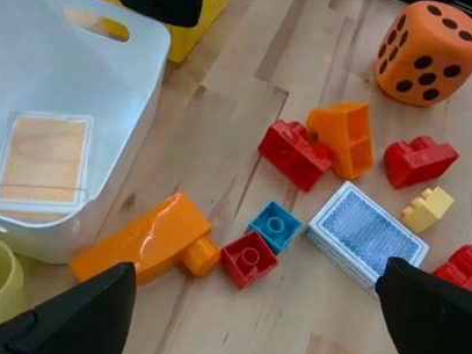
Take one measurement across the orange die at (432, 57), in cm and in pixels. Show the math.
Actual span ≈ 10.1 cm
Edge pixels: (386, 34), (470, 76)
Apparent span = sqrt((470 - 386)^2 + (76 - 34)^2) = 94 px
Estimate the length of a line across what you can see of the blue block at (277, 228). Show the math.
Actual span ≈ 3.3 cm
Edge pixels: (258, 214), (291, 239)
Apparent span = sqrt((291 - 258)^2 + (239 - 214)^2) = 41 px
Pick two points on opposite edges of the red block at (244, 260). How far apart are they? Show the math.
Actual span ≈ 3.8 cm
Edge pixels: (225, 272), (269, 245)
Apparent span = sqrt((269 - 225)^2 + (272 - 245)^2) = 52 px
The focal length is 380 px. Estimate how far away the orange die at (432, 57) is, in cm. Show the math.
Depth = focal length * actual span / apparent span = 380 * 10.1 / 94 = 40.8 cm
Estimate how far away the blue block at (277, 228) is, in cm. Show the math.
Depth = focal length * actual span / apparent span = 380 * 3.3 / 41 = 30.6 cm
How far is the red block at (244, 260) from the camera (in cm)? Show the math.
Depth = focal length * actual span / apparent span = 380 * 3.8 / 52 = 27.8 cm
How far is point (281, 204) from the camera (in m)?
0.333
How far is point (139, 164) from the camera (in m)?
0.324
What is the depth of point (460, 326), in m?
0.073
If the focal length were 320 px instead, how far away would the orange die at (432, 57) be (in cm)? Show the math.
Depth = focal length * actual span / apparent span = 320 * 10.1 / 94 = 34.4 cm
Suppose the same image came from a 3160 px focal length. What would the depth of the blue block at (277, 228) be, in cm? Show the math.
Depth = focal length * actual span / apparent span = 3160 * 3.3 / 41 = 254.3 cm
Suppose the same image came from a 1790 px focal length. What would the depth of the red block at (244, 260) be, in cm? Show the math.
Depth = focal length * actual span / apparent span = 1790 * 3.8 / 52 = 130.8 cm
